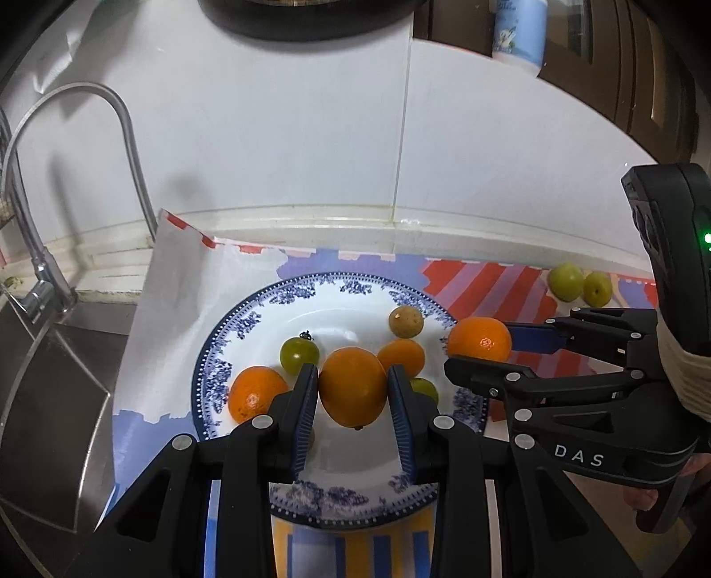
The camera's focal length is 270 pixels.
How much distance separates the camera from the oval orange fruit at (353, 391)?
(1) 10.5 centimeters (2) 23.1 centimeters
(1)
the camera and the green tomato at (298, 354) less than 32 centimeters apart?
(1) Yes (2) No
(1)
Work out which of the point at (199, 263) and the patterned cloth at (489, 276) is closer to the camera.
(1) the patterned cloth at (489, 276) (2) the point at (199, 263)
(2)
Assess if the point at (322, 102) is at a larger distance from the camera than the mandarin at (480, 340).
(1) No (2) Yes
(2)
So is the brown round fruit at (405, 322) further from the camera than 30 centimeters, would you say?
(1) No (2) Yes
(1)
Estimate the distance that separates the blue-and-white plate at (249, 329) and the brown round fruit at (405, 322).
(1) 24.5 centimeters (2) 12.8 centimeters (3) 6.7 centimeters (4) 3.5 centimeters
(2)
